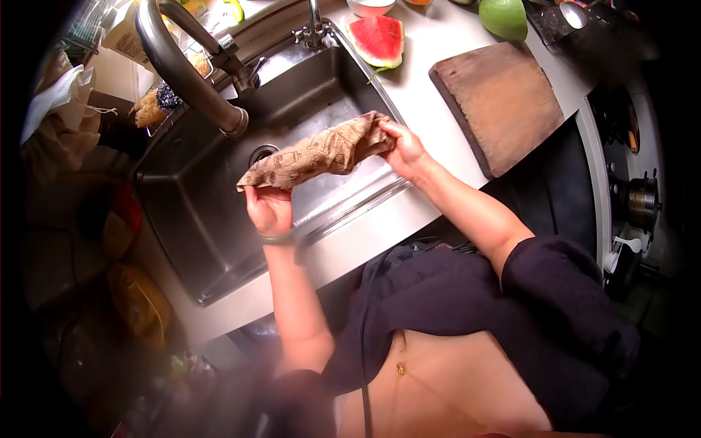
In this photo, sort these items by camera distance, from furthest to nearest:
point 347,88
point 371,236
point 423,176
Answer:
point 347,88 > point 371,236 > point 423,176

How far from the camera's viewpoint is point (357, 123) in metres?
0.331

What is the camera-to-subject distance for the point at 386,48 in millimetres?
348

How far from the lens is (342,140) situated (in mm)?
331

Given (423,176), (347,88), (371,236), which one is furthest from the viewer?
(347,88)

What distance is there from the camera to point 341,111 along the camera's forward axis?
628mm

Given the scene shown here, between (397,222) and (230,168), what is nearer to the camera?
(397,222)

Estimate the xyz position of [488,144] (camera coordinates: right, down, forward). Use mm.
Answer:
(283, -144, 410)

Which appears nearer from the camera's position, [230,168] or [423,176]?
[423,176]

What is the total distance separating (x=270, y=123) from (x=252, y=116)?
0.242 feet

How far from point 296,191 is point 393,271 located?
40.4 cm

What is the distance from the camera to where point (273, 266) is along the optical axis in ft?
1.139

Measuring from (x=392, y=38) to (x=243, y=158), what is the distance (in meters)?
0.546

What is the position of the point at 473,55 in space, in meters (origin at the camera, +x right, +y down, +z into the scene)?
(0.271, -0.362, 0.379)

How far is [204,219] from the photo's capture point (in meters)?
0.623

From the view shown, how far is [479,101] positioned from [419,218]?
29.5 centimetres

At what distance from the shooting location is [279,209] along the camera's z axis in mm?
362

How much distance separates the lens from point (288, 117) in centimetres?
65.3

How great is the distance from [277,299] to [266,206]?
6.23 inches

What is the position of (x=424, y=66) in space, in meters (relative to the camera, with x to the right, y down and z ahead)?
(0.148, -0.320, 0.409)

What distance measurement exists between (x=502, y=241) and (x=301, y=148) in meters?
0.345

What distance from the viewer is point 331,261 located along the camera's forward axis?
44.4 cm
